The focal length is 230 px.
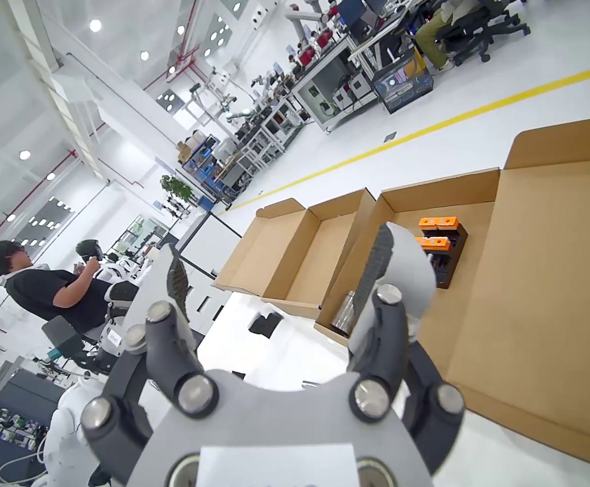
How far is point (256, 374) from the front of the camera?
1.759 ft

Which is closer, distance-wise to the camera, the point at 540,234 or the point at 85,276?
the point at 540,234

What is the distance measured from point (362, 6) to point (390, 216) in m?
3.051

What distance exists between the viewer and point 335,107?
3348 mm

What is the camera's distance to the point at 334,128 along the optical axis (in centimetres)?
363.3

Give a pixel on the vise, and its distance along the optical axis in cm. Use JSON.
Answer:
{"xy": [443, 247], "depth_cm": 35.3}

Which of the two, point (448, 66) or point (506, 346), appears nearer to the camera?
point (506, 346)

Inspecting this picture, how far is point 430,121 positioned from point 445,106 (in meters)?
0.205

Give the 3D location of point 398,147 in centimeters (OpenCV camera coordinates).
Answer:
(92.9, -86.7, 206.3)

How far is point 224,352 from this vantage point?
676mm

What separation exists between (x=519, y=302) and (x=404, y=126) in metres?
2.454

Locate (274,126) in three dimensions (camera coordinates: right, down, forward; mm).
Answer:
(-493, -2599, 5073)

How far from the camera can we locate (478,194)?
1.263 feet

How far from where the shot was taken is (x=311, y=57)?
320.0 centimetres

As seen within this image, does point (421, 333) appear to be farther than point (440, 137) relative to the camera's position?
No

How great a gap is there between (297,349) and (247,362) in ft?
0.552

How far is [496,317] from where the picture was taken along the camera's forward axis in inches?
9.43

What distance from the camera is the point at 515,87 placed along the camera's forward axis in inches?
59.50
